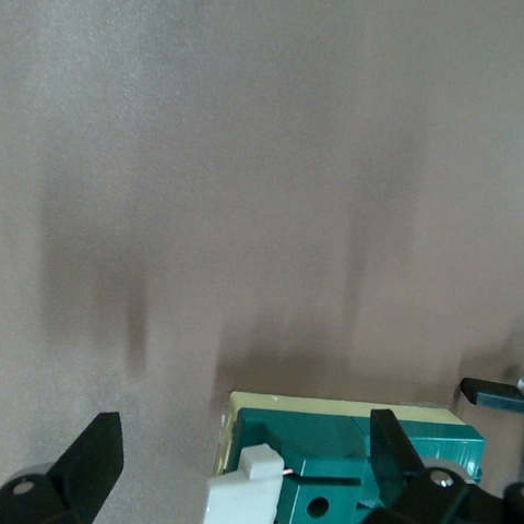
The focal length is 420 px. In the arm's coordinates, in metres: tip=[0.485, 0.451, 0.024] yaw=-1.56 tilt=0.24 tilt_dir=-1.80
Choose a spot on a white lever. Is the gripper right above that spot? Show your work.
White lever: at (245, 485)
Where the gripper would land: (241, 402)
Error right in the picture ≈ -0.004 m
Error up in the picture ≈ -0.013 m
Picture right, in the arm's axes = (cos(yaw), sin(yaw)) = (cos(-1.56), sin(-1.56)) = (0.011, -1.000)
Picture up, in the arm's axes = (-sin(yaw), cos(yaw)) = (1.000, 0.011)
Move = error right · picture right + error up · picture up = -0.004 · (0.011, -1.000) + (-0.013) · (1.000, 0.011) = (-0.013, 0.004) m
New position = tip + move = (0.485, 0.451) + (-0.013, 0.004) = (0.472, 0.455) m
Length of the move = √((-0.013)² + 0.004²) = 0.014 m
Lined up (within 0.02 m)? 0.014 < 0.02, so yes
